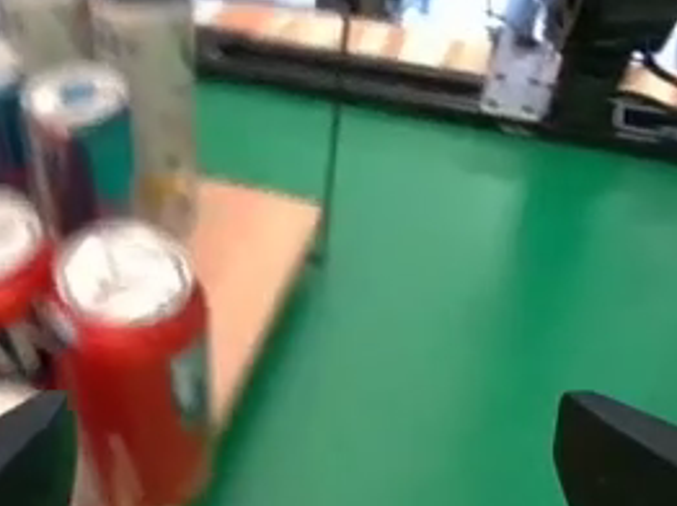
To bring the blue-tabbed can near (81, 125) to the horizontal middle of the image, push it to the right.
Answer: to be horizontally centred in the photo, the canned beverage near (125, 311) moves right.
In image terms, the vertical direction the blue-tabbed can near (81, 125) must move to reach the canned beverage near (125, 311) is down.
